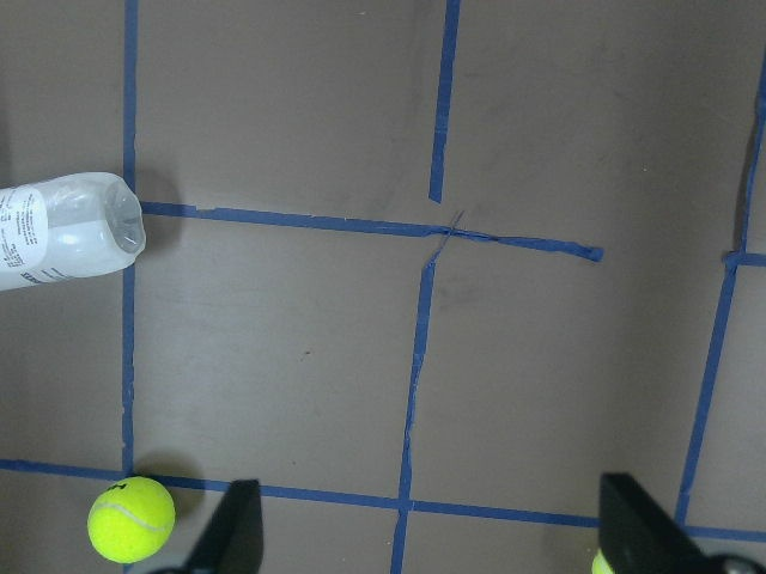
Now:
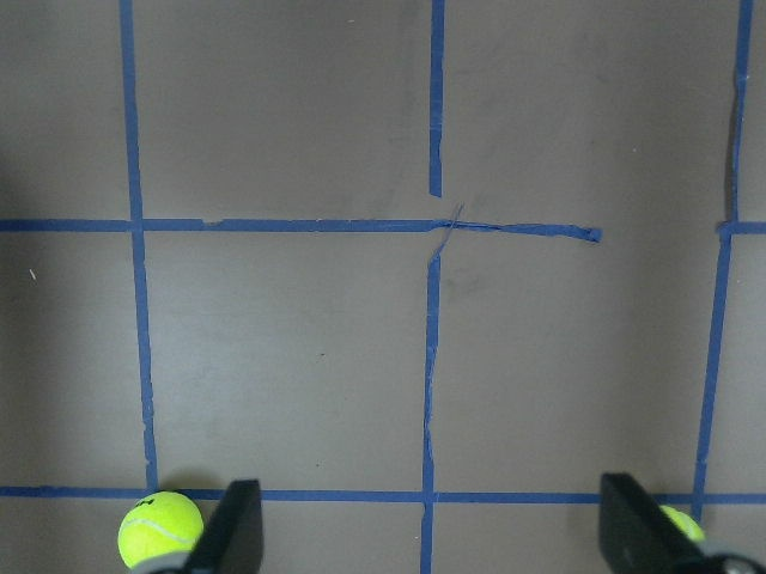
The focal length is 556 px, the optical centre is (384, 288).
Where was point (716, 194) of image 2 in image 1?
[725, 222]
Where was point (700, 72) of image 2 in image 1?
[720, 94]
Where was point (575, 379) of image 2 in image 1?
[562, 399]
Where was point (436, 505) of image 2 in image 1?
[411, 513]
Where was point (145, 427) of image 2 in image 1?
[124, 410]
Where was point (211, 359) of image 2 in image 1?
[194, 348]
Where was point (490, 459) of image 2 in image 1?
[469, 472]
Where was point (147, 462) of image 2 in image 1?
[124, 445]
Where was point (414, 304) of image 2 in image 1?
[405, 309]
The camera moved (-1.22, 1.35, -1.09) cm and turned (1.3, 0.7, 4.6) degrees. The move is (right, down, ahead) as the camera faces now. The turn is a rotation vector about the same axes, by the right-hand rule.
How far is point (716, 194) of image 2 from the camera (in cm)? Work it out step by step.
Match in image 1: (725, 222)
Lens distortion: small
With the camera's turn undone = (725, 222) rotated by (-1.3, -0.7, -4.6) degrees = (709, 209)
Shift in y = 209 - 194 = 15 px
Pixels from centre = 209 - 288 = -79 px
Depth = (focal length * move down - pixels from centre * move ahead) / shift = (556 * 1.35 - (-79) * (-1.09)) / 15 = (750.6 - 86.11) / 15 = 664.49 / 15 = 44.3 cm
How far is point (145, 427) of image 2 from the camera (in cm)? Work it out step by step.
Match in image 1: (124, 410)
Lens distortion: small
With the camera's turn undone = (124, 410) rotated by (-1.3, -0.7, -4.6) degrees = (125, 445)
Shift in x = 125 - 145 = -20 px
Pixels from centre = 125 - 384 = -259 px
Depth = (focal length * move right - pixels from centre * move ahead) / shift = (556 * (-1.22) - (-259) * (-1.09)) / (-20) = (-678.32 - 282.31) / (-20) = -960.63 / (-20) = 48.0 cm
